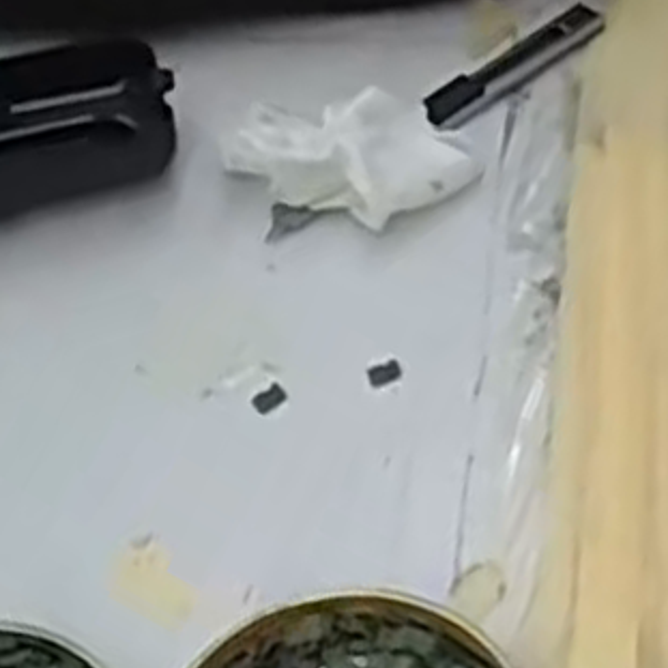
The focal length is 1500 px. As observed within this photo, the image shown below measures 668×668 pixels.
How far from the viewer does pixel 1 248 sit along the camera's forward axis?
17.16 inches

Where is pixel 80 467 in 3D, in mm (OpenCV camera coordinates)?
(-63, 33, 379)

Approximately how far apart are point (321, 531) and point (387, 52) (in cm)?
18.3

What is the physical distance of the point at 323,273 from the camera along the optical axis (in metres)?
0.41

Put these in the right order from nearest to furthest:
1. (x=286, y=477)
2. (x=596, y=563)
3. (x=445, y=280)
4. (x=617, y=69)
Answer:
1. (x=596, y=563)
2. (x=286, y=477)
3. (x=445, y=280)
4. (x=617, y=69)

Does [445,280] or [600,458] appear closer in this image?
[600,458]

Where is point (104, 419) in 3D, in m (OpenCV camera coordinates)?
(-0.059, 0.022, 0.389)

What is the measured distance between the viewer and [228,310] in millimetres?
406

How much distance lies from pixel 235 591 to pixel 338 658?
3.3cm

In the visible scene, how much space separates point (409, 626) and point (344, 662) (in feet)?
0.05

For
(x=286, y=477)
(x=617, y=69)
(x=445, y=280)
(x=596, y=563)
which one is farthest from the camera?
(x=617, y=69)

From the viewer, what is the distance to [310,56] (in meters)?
0.48

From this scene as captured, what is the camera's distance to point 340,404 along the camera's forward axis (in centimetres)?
38.4

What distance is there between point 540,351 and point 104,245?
132 millimetres

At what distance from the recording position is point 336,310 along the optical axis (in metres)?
0.40

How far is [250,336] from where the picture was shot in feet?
1.31

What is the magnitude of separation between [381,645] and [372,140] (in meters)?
0.15

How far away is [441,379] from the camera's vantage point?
15.17 inches

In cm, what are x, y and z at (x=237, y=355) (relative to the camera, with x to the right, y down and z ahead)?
(-2.5, 0.6, 39.6)

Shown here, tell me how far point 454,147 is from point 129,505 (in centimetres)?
13.8

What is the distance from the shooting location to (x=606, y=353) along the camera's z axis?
0.38 m

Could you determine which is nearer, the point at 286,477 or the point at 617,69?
the point at 286,477

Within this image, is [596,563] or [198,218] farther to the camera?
[198,218]
